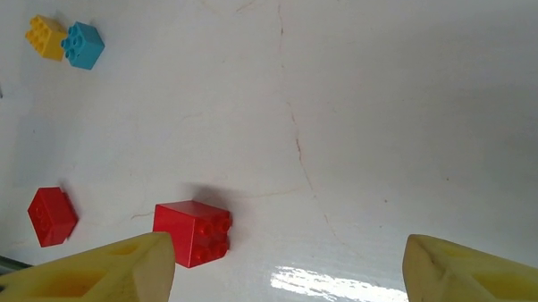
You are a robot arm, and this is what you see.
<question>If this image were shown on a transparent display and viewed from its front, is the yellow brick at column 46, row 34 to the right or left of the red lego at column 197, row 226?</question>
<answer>left</answer>
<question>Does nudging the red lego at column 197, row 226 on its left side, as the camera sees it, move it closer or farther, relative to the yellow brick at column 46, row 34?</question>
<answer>farther</answer>
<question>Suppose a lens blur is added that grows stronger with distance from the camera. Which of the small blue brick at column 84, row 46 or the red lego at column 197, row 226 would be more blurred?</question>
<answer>the small blue brick</answer>
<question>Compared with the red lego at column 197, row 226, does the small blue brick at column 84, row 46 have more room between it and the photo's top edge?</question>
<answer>no</answer>
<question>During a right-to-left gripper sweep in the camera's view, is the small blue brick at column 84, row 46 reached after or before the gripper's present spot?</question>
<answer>after</answer>
